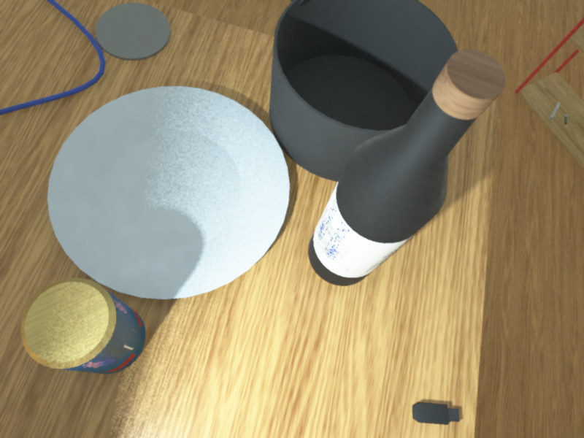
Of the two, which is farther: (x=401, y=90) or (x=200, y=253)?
(x=401, y=90)

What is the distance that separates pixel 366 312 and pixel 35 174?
395mm

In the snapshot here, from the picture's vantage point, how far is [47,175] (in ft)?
1.586

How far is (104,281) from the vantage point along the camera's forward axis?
0.432m

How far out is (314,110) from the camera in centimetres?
41.7

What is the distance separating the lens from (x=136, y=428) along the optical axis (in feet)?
1.324

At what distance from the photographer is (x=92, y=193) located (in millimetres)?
474

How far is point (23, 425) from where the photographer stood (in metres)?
0.394

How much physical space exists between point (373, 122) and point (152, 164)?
10.90 inches

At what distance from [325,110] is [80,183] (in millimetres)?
302

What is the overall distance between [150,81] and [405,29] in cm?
32.0

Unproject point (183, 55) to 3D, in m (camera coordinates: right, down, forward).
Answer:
(-0.141, -0.212, 0.564)

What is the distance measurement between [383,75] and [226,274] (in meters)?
0.343

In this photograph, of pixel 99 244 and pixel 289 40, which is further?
pixel 289 40

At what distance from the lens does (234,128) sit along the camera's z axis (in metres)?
0.520

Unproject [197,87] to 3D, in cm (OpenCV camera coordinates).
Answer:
(-12.0, -16.7, 54.9)

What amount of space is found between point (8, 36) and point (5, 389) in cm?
42.2

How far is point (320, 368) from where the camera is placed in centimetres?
44.2

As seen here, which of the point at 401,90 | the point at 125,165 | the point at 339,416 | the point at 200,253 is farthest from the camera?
the point at 401,90

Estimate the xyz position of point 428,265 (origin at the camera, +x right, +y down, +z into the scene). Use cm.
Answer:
(15.6, 5.3, 49.6)

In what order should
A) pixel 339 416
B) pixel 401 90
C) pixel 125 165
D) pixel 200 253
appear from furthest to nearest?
pixel 401 90, pixel 125 165, pixel 200 253, pixel 339 416

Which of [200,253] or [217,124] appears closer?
[200,253]

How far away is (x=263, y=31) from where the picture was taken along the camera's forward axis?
5.885 ft
